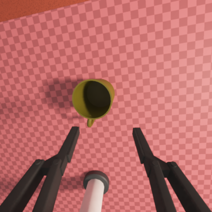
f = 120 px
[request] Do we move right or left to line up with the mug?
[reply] Left
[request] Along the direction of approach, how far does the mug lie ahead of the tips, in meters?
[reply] 0.196 metres
